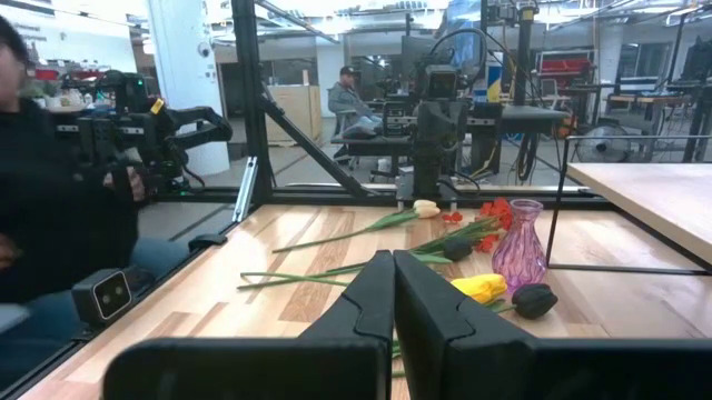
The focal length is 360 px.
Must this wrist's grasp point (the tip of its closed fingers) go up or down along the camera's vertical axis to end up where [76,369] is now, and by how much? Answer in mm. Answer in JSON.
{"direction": "down", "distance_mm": 142}

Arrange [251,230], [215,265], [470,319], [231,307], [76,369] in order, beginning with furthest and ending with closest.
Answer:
1. [251,230]
2. [215,265]
3. [231,307]
4. [76,369]
5. [470,319]

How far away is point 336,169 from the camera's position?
2.510 ft

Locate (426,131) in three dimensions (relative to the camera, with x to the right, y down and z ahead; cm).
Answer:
(10.9, -11.1, 56.8)

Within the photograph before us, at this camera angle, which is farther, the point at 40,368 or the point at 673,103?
the point at 673,103

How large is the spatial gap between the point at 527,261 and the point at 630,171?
5.92 inches

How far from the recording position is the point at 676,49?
3.764m

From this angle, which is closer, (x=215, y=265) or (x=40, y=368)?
(x=40, y=368)

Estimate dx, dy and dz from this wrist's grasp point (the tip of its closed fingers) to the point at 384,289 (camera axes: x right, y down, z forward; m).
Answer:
(-0.005, 0.000, -0.031)

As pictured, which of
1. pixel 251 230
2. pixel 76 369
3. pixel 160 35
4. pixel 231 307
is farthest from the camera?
pixel 160 35

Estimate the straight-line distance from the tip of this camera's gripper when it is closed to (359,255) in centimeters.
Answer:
44.9

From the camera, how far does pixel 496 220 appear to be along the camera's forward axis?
0.597 meters

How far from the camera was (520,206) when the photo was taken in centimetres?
42.0

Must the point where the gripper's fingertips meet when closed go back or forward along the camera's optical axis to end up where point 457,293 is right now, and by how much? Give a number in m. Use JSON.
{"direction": "back", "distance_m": 0.033}

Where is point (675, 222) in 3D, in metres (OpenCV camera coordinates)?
(0.230, 0.015, 0.259)

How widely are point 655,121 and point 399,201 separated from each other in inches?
182.01

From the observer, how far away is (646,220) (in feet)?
0.945

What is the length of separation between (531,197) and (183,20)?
359.6 centimetres

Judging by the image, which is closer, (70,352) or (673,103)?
(70,352)

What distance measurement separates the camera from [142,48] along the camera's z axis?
14.717 ft

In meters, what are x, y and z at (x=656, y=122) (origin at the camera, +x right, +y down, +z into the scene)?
(3.302, -0.874, 3.944)

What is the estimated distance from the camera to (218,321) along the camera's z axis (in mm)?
407

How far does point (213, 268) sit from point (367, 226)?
27.5 cm

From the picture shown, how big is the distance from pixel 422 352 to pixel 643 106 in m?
5.184

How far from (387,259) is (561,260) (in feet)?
1.677

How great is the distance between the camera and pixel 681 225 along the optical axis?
0.834 feet

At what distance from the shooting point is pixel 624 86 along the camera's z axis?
4.088 metres
